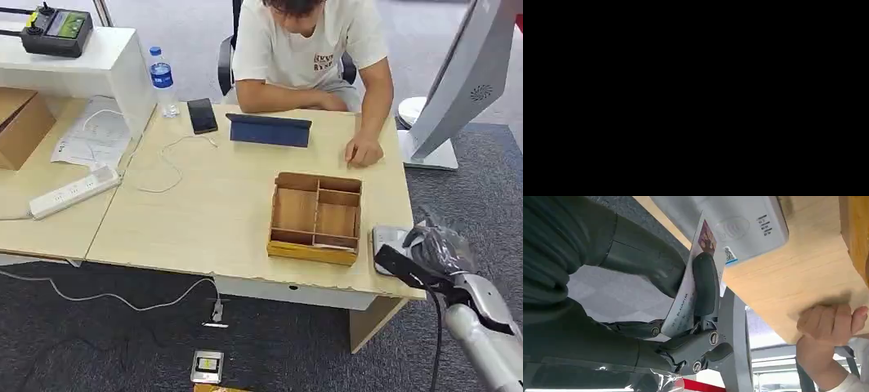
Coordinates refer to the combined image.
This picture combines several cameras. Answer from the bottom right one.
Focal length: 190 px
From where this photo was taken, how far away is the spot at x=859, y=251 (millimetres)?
Roughly 156 mm
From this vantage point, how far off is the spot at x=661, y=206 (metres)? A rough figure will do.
Roughly 0.15 m
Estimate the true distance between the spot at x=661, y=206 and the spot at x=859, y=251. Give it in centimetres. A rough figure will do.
Roughly 17 cm
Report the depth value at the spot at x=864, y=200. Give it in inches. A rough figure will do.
Roughly 5 in
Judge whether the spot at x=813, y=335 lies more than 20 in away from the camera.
No
